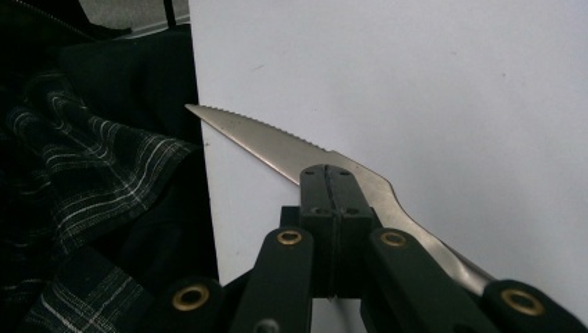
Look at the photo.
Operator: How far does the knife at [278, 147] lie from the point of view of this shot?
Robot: 10.9 cm
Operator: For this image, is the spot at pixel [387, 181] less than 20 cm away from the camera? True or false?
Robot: True
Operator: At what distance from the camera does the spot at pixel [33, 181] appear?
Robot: 19.5 cm
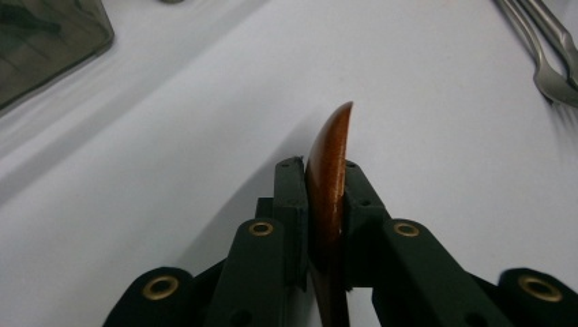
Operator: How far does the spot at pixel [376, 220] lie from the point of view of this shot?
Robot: 7.6 cm
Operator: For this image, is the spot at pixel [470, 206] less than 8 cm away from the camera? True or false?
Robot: False
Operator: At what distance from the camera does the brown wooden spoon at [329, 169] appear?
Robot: 8.5 cm
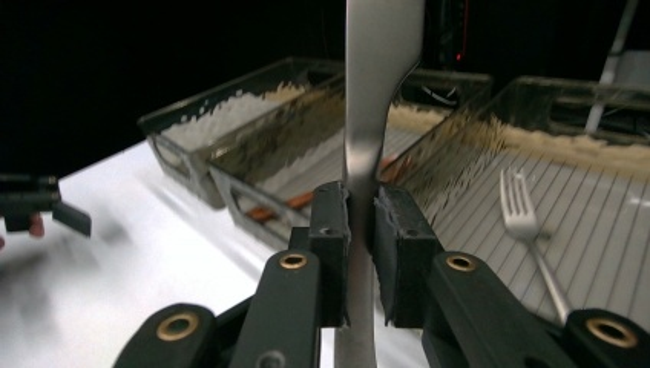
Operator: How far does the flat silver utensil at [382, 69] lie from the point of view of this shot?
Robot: 8.1 cm
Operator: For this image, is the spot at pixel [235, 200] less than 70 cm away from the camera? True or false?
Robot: True
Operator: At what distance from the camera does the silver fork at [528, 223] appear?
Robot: 26.7 cm
